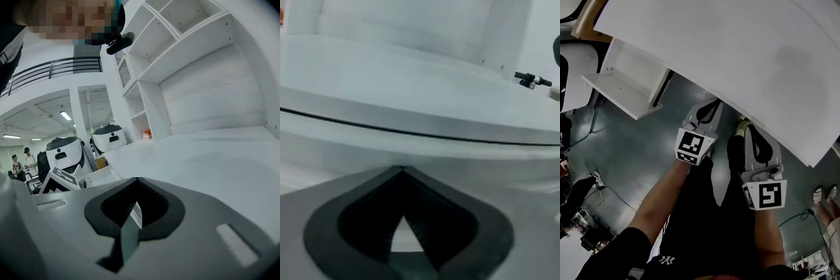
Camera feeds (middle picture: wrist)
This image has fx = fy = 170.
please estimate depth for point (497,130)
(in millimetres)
Around 133 millimetres

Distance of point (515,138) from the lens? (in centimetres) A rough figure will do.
Around 14 centimetres

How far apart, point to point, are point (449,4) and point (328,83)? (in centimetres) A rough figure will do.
Around 65 centimetres

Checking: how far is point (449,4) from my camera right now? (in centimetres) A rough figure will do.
Around 51 centimetres

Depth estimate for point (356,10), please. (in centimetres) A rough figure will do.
Around 46 centimetres

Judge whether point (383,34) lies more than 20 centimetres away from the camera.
Yes

